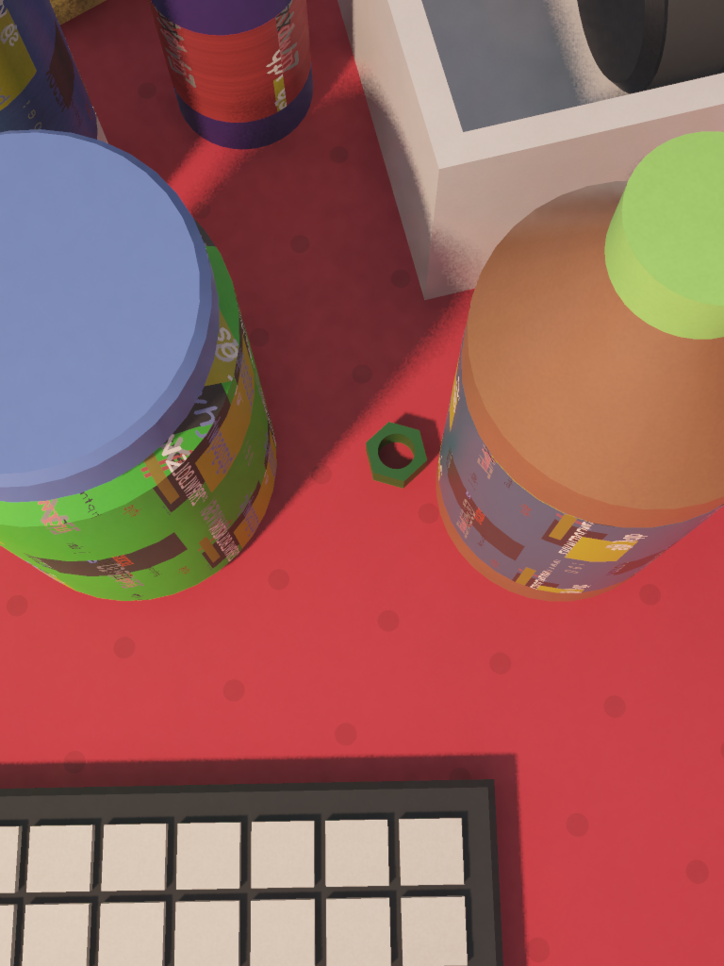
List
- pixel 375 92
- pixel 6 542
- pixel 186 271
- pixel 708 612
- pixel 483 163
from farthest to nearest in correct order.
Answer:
pixel 375 92 → pixel 708 612 → pixel 483 163 → pixel 6 542 → pixel 186 271

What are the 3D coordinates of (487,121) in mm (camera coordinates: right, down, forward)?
(40, -116, 351)

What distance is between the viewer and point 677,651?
309mm

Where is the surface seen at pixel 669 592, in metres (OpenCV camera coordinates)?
(0.088, 0.031, 0.313)

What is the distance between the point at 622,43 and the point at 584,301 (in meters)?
0.171

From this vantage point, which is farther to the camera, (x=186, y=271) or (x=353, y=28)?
(x=353, y=28)

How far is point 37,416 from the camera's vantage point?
0.665 feet

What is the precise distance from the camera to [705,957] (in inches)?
11.33

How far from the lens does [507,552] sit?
275 millimetres

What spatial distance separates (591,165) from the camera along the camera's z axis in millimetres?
283

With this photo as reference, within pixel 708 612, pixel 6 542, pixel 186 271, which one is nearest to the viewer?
pixel 186 271

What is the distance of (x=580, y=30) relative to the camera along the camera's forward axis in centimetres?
35.9

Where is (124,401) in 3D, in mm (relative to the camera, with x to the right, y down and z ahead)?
(-44, -15, 203)

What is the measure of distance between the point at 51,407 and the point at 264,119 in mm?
170

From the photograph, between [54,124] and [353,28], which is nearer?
[54,124]

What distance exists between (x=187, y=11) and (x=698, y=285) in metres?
0.185

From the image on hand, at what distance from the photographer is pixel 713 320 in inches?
6.71

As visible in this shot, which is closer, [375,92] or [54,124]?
[54,124]

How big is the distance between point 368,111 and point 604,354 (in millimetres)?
197

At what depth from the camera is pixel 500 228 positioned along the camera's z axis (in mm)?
304

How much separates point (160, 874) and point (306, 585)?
3.41 inches

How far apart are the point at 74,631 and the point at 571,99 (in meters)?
0.227

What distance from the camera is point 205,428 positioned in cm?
22.2
